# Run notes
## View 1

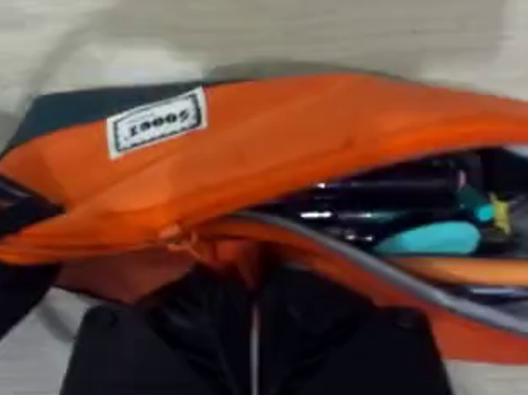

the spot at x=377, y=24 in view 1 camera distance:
26.2cm.
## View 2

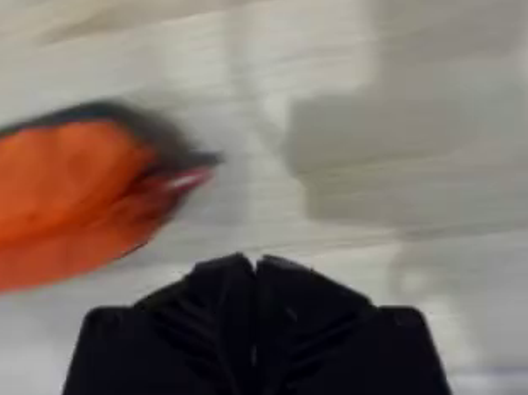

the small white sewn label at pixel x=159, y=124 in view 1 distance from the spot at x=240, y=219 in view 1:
5.5cm.
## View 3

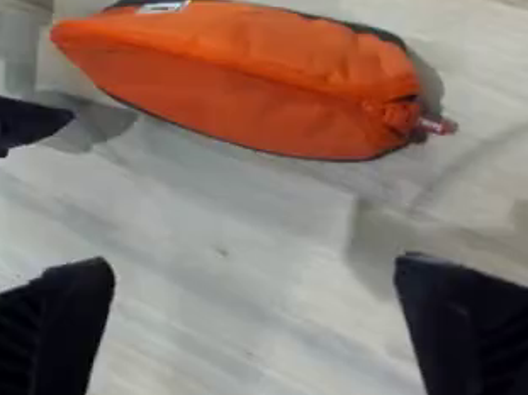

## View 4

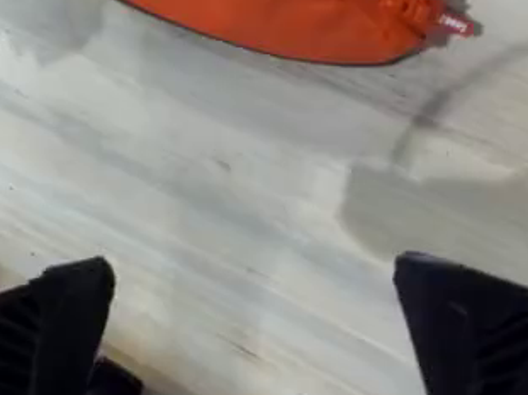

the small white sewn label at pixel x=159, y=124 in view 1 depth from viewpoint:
22.1cm.
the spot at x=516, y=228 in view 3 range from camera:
37.5cm.
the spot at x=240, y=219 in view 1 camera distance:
18.9cm.
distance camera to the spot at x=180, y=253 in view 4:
45.7cm.
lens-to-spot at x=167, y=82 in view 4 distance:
43.2cm.
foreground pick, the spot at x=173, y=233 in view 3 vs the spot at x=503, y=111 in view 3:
The spot at x=503, y=111 in view 3.
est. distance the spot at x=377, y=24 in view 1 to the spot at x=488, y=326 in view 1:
12.9cm.
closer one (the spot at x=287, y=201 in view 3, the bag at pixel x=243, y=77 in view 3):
The bag at pixel x=243, y=77 in view 3.
